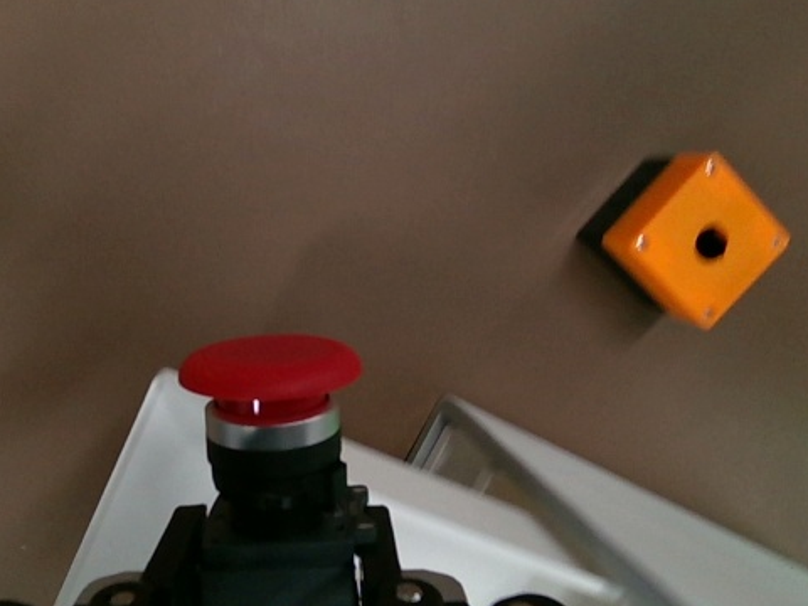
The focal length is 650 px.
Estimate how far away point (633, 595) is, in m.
0.231
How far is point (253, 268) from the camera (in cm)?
41.3
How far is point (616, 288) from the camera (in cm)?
44.5
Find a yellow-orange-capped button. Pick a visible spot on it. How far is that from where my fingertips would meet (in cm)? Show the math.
Where the fingertips would meet: pixel (280, 539), depth ≈ 16.4 cm
Yellow-orange-capped button: pixel (696, 239), depth ≈ 38.0 cm
Ahead = object depth - fingertip depth = 38.0 - 16.4 = 21.6 cm
Right of the fingertips ≈ 23.0 cm
Down from the fingertips ≈ -9.6 cm
Total distance = sqrt(ahead^2 + right^2 + down^2) = sqrt(21.6^2 + 23.0^2 + (-9.6)^2) = 33.0 cm
